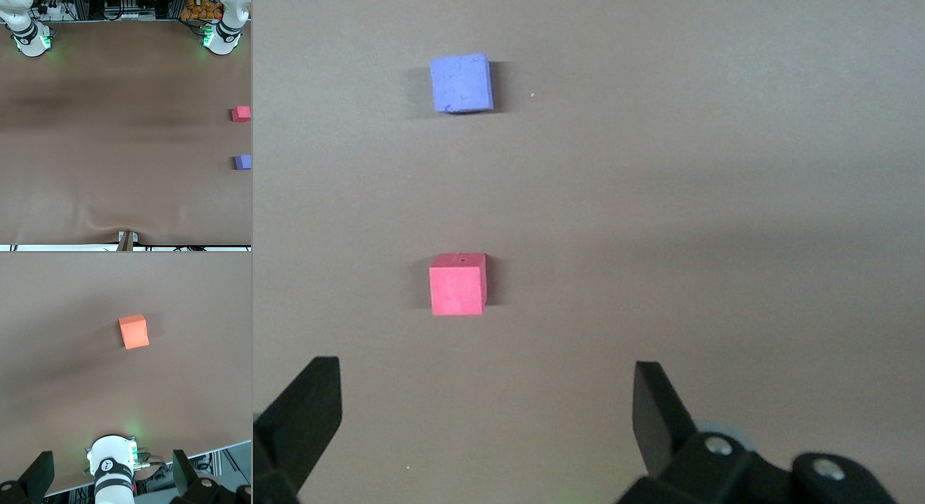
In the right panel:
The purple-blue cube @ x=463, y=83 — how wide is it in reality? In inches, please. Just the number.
2.6
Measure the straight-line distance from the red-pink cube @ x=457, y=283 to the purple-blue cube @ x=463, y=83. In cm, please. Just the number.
23.1
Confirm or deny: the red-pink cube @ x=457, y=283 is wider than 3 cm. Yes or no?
yes
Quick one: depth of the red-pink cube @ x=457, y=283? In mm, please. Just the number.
587
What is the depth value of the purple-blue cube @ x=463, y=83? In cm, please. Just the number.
55.0
